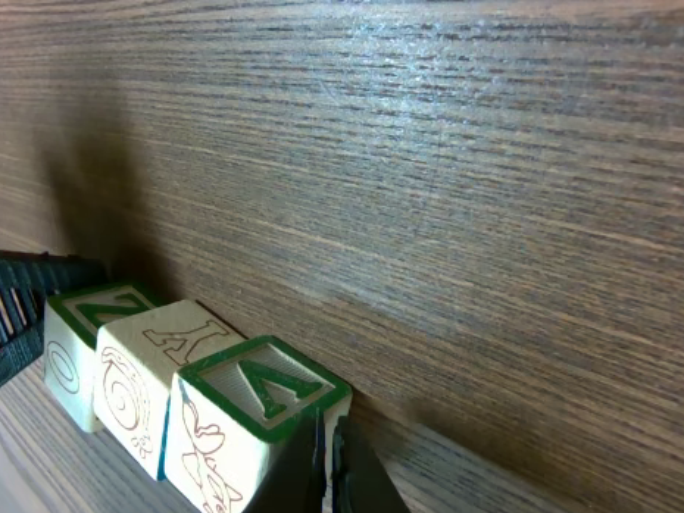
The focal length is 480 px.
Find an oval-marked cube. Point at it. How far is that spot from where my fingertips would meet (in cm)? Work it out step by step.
Where the fingertips would meet: at (326, 438), depth ≈ 9.5 cm
Oval-marked cube: at (246, 391), depth ≈ 10.2 cm
Forward = object depth - fingertip depth = 10.2 - 9.5 = 0.7 cm
Right of the fingertips ≈ -1.7 cm
Down from the fingertips ≈ -0.7 cm
Total distance = sqrt(forward^2 + right^2 + down^2) = sqrt(0.7^2 + (-1.7)^2 + (-0.7)^2) = 2.0 cm
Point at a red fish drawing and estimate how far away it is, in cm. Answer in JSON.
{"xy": [206, 435], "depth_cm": 9.8}
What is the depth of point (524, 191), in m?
0.082
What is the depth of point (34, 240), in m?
0.206
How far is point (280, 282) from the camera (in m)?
0.120
